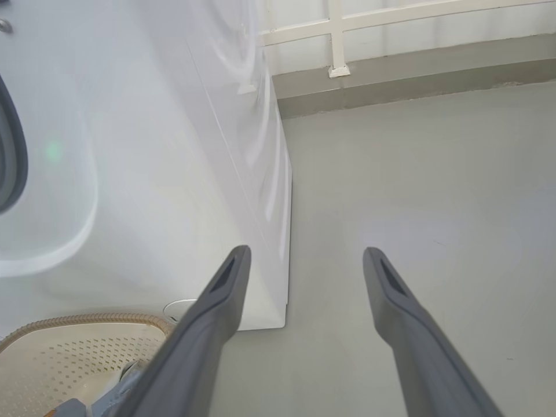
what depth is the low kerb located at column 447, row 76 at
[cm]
Approximately 82.2 centimetres

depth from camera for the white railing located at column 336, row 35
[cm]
Approximately 82.6 centimetres

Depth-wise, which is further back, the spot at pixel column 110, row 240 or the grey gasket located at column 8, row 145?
The spot at pixel column 110, row 240

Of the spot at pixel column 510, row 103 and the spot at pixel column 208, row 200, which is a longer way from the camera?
The spot at pixel column 510, row 103

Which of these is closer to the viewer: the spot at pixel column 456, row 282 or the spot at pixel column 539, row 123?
The spot at pixel column 456, row 282

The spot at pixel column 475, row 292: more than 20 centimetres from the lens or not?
Yes

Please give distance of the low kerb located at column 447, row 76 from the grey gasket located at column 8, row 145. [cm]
Approximately 100.1 centimetres

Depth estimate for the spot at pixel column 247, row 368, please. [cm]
Approximately 40.4 centimetres

